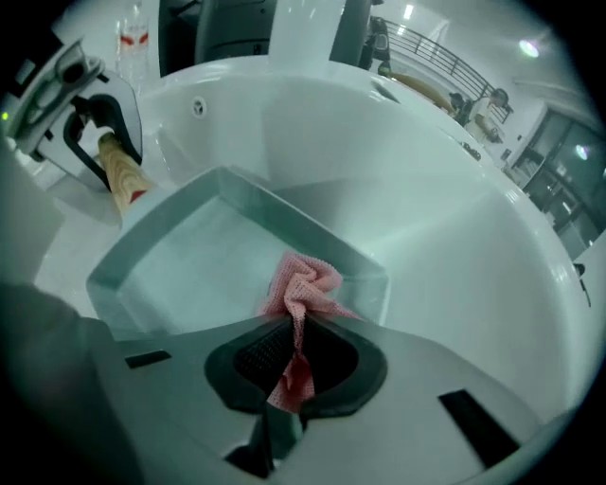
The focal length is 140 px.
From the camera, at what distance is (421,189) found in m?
0.095

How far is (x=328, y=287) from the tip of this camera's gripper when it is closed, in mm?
33

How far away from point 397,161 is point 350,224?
0.075 meters

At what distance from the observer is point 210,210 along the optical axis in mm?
133

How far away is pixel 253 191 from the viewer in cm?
12.9

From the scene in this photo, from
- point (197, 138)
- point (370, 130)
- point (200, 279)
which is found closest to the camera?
point (370, 130)

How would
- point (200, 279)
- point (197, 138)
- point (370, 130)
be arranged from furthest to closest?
point (197, 138) → point (200, 279) → point (370, 130)

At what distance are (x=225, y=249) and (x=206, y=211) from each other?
0.158 feet

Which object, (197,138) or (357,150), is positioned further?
(197,138)

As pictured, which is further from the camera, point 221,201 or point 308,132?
point 221,201

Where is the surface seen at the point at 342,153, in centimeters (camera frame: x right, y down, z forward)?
(3.4, -7.1, 10.5)

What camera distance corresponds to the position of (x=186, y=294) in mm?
96

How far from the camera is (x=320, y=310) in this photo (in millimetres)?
105

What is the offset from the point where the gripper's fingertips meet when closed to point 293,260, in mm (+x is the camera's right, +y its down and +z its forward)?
(0, -36, 12)

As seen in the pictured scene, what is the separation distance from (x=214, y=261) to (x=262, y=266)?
0.044 meters

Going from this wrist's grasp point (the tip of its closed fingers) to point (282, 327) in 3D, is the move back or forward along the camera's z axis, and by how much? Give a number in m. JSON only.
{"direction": "back", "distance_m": 0.021}

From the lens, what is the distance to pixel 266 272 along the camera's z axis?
12.6cm

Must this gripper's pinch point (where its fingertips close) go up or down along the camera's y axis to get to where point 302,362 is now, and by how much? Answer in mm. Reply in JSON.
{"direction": "down", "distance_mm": 47}

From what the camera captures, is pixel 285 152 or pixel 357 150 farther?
pixel 285 152

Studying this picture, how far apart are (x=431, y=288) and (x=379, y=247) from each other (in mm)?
69

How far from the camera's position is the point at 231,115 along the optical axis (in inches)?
4.18

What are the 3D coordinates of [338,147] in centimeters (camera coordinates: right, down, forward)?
(3.0, -7.6, 10.2)

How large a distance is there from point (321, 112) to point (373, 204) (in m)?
0.090

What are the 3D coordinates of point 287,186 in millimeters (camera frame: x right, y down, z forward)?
(-14, -56, 143)

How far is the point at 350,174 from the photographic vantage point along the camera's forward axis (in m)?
0.114

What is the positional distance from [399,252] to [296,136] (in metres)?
0.148

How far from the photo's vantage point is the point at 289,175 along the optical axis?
0.135 metres
